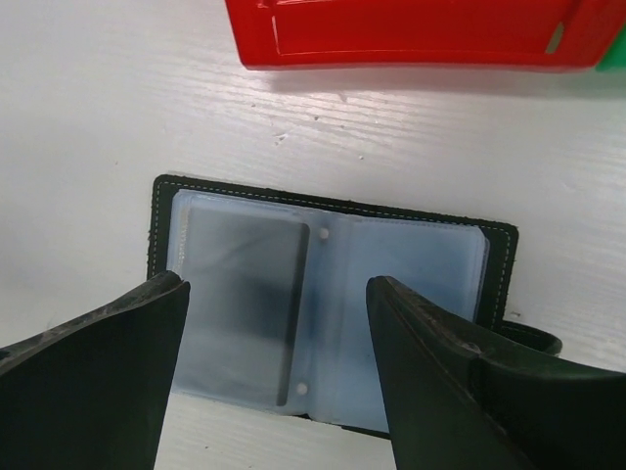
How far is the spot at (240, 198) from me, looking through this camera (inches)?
7.4 in
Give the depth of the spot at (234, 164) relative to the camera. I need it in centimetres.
19.0 cm
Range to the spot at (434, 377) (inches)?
3.5 in
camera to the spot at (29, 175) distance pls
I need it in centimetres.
20.1 cm
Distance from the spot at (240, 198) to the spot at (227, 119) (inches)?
1.4 in
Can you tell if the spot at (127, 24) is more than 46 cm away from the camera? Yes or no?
no
